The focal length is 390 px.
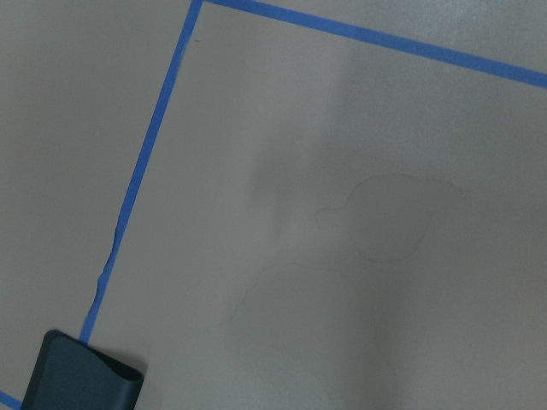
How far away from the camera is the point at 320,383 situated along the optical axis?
30.4 centimetres

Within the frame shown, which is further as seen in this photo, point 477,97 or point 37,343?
point 37,343

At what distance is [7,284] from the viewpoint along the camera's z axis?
361mm

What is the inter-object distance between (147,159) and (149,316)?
0.437 ft

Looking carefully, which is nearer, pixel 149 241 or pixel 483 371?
pixel 483 371

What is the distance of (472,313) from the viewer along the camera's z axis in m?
0.284

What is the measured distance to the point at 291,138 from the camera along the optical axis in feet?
1.023

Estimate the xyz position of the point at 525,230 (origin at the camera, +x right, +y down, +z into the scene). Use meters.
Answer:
(0.178, 0.019, 0.278)

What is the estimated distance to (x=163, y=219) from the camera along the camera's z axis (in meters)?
0.332

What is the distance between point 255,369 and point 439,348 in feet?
0.463

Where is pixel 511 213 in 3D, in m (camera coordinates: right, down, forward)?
(0.169, 0.007, 0.280)

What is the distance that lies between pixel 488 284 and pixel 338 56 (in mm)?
202

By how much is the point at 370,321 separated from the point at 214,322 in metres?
0.124

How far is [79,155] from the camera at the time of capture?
1.146ft

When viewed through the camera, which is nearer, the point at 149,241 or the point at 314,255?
the point at 314,255

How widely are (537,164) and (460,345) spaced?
140mm

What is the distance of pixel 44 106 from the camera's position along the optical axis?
1.172 feet

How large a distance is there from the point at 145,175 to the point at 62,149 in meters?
0.085

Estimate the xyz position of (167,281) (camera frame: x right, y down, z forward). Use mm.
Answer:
(-89, 65, 330)

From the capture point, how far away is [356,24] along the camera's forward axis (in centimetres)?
30.4

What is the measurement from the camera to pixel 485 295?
11.11 inches
